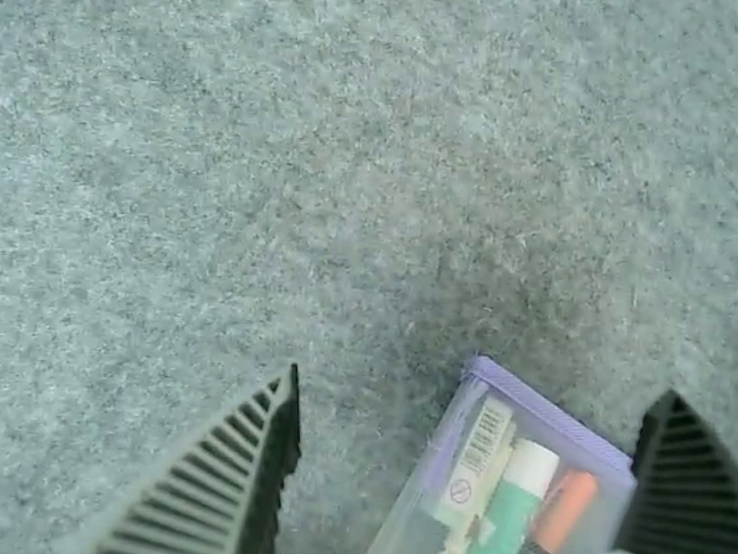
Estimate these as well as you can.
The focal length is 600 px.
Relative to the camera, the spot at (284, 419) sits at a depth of 12 centimetres.
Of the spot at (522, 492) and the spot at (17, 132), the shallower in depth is the spot at (17, 132).
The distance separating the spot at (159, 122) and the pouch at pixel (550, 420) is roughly 22 centimetres.
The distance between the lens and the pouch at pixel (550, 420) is 29 centimetres.
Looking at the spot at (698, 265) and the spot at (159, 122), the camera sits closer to the spot at (159, 122).
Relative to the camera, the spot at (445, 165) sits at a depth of 29 centimetres.
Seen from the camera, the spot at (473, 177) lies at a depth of 29 centimetres.
